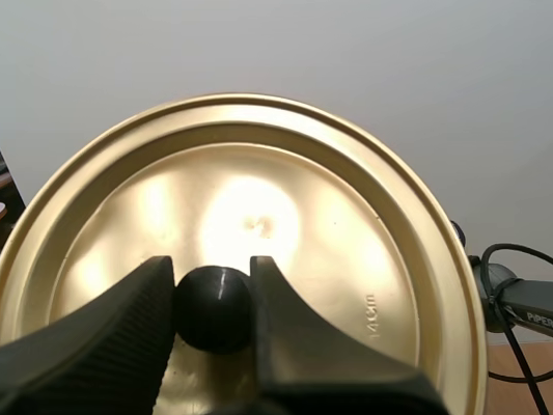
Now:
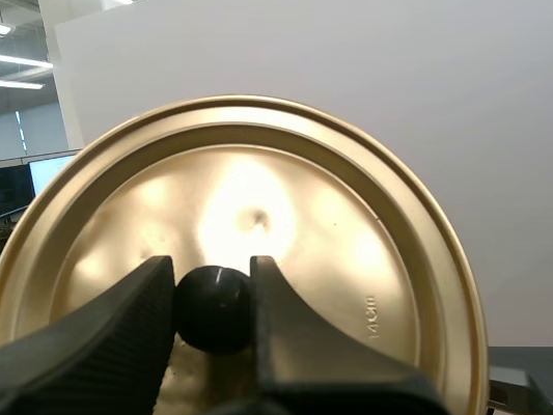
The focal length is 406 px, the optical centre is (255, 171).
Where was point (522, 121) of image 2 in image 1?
[489, 52]
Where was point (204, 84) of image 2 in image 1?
[119, 2]
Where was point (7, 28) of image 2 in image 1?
out of view
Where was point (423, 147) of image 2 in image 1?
[381, 81]
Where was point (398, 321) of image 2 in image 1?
moved
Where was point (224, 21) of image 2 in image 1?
out of view
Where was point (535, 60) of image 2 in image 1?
out of view
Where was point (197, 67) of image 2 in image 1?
out of view
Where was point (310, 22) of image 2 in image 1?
out of view
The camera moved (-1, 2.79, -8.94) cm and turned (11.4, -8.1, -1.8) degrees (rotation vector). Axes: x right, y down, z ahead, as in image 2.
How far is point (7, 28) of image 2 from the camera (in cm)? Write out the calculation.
In image 1: out of view, so can't triangulate
Depth ~ 345.6 cm
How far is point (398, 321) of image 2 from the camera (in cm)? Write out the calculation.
In image 1: it moved, so can't triangulate
Depth ~ 13.2 cm
